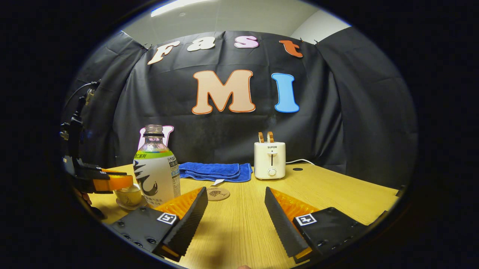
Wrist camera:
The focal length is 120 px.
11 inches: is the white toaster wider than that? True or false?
False.
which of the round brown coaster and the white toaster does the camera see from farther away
The white toaster is more distant.
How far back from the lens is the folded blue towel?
Approximately 20.9 inches.
